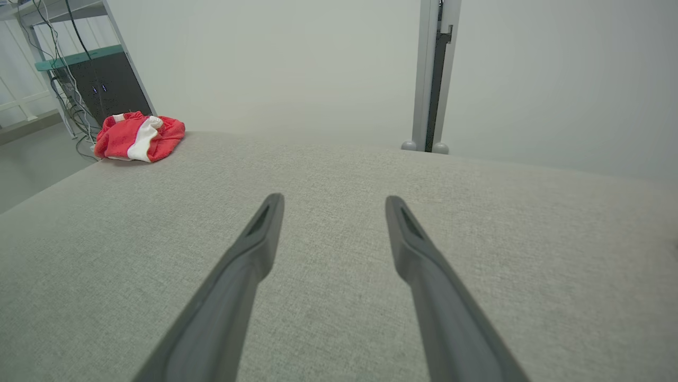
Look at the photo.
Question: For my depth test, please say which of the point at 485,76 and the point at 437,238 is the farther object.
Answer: the point at 485,76

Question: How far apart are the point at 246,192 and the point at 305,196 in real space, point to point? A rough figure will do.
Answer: ~76 millimeters

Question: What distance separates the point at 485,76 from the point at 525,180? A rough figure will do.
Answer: ~337 millimeters

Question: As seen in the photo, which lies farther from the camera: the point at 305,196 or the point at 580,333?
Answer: the point at 305,196

